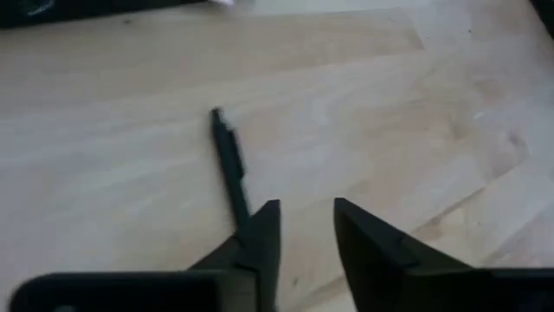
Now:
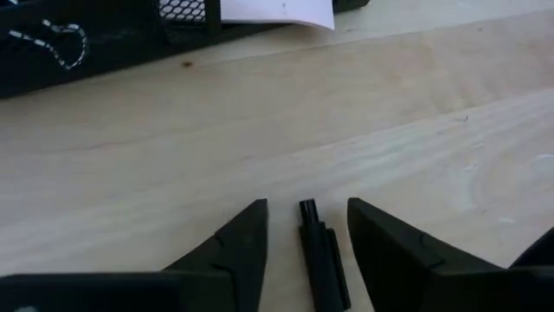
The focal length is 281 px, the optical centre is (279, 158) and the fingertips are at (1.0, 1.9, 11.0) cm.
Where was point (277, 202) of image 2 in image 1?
[193, 113]
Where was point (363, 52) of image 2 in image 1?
[255, 24]
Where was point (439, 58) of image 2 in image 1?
[312, 32]
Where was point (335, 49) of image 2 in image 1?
[236, 21]
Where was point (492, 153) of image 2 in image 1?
[344, 92]
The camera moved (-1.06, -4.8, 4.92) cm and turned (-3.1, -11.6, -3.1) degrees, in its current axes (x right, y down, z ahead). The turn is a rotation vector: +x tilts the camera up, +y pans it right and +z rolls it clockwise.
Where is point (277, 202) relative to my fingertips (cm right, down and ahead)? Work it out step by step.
Same point in image 1: (193, 113)
Lens distortion: small
Without the rotation = (193, 113) rotated by (3.1, 11.6, 3.1) degrees = (255, 96)
Parallax in y = 96 − 202 = -106 px
Pixels from centre = 96 − 158 = -62 px
Depth = (focal length × move down − pixels from centre × move ahead) / parallax = (281 × (-4.8) − (-62) × 4.92) / (-106) = (-1348.8 − (-305.04)) / (-106) = -1043.76 / (-106) = 9.8 cm
Right of the camera = (x − centre x) × depth / focal length = (277 − 279) × 9.8 / 281 = -0.1 cm
Down from the camera = (y − centre y) × depth / focal length = (202 − 158) × 9.8 / 281 = 1.5 cm
From the fingertips = (right, down, depth) − fingertips = (-0.1, 1.5, 9.8) − (1.0, 1.9, 11.0) = (-1.1, -0.4, -1.2) cm
Is that point where the fingertips would close? yes
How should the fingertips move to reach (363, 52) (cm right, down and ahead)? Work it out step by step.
Same point in image 1: (255, 24)
Lens distortion: small
Without the rotation = (255, 24) rotated by (3.1, 11.6, 3.1) degrees = (320, 4)
Parallax in y = 4 − 52 = -48 px
Pixels from centre = 4 − 158 = -154 px
Depth = (focal length × move down − pixels from centre × move ahead) / parallax = (281 × (-4.8) − (-154) × 4.92) / (-48) = (-1348.8 − (-757.68)) / (-48) = -591.12 / (-48) = 12.3 cm
Right of the camera = (x − centre x) × depth / focal length = (363 − 279) × 12.3 / 281 = 3.7 cm
Down from the camera = (y − centre y) × depth / focal length = (52 − 158) × 12.3 / 281 = -4.6 cm
From the fingertips = (right, down, depth) − fingertips = (3.7, -4.6, 12.3) − (1.0, 1.9, 11.0) = (2.7, -6.5, 1.3) cm
Is that point where the fingertips would close? no
